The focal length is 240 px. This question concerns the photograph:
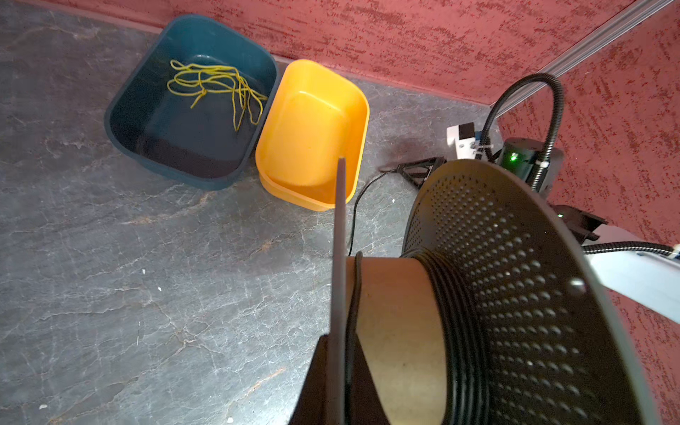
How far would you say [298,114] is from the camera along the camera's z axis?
462mm

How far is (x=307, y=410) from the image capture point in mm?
61

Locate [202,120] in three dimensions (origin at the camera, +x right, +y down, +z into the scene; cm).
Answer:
(-21.5, -13.5, 38.2)

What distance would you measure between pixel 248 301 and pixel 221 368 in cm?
8.2

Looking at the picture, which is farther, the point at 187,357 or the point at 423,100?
the point at 423,100

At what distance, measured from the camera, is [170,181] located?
0.35m

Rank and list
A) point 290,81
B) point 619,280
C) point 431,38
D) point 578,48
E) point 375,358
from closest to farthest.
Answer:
point 375,358 < point 619,280 < point 290,81 < point 431,38 < point 578,48

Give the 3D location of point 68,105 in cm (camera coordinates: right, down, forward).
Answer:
(-36.8, -13.5, 32.7)

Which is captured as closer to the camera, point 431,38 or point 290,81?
point 290,81

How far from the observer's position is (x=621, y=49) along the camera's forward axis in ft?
1.80

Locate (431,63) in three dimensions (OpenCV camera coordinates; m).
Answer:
(0.228, -0.335, 0.580)

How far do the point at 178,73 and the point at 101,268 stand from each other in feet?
0.94

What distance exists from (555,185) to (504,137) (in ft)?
0.68

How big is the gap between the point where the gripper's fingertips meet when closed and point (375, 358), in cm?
2.1

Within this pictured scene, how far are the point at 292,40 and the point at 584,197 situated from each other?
79.1 centimetres

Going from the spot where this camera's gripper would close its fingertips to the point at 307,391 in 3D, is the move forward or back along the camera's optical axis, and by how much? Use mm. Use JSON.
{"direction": "back", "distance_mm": 27}

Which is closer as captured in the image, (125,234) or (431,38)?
(125,234)

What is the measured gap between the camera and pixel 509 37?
542 mm

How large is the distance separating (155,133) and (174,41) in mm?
133

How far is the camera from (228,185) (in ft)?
1.18

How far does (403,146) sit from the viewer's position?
1.828 ft

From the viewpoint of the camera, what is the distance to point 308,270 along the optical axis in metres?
0.40

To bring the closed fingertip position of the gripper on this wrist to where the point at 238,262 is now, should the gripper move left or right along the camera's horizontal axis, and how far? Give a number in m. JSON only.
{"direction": "left", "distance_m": 0.147}

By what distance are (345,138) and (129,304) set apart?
41.4 centimetres

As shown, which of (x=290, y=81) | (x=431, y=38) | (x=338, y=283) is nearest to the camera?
(x=338, y=283)

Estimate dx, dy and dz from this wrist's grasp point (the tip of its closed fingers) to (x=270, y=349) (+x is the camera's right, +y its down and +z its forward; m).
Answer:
(-0.095, 0.136, 0.252)

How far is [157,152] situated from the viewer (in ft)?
1.14
